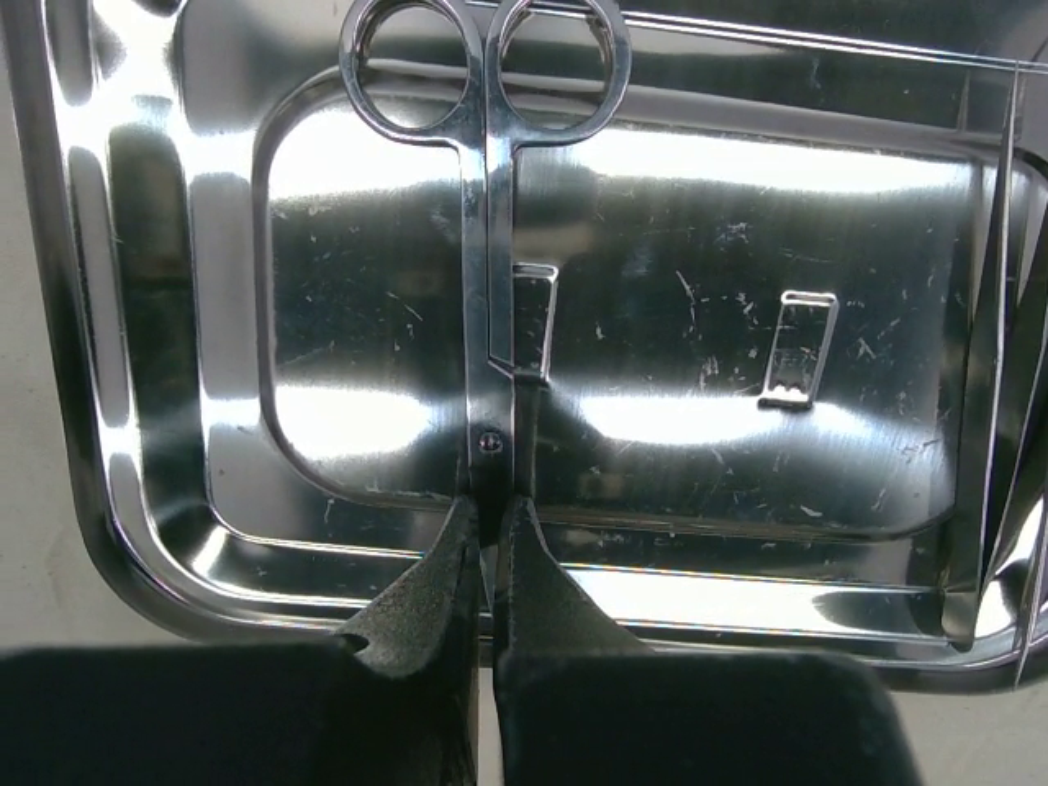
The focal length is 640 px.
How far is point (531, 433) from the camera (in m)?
0.144
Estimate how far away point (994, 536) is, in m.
0.152
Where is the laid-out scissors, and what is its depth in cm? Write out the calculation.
Position in the image: (485, 130)
Edge pixels: (485, 43), (485, 485)
Apparent size = 485 - 43 = 442 px
Physical size ≈ 9.1 cm
Depth = focal length × physical size / apparent size = 640 × 9.1 / 442 = 13.2 cm
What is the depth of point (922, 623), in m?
0.160
